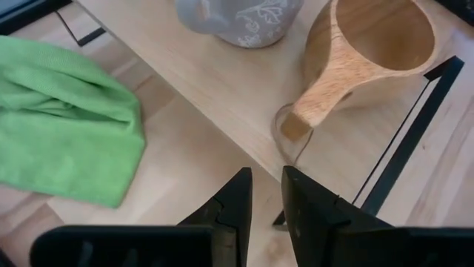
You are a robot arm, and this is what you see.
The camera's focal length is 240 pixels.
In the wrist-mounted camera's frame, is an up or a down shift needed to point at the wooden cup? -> up
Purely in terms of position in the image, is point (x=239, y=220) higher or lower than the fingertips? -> lower
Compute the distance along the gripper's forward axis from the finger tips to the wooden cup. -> 5.6 inches
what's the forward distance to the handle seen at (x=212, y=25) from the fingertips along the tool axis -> 4.3 inches
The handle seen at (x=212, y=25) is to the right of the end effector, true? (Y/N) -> N
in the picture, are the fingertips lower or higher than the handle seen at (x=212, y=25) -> lower
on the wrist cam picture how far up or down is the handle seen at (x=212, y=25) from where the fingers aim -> 2.9 inches up
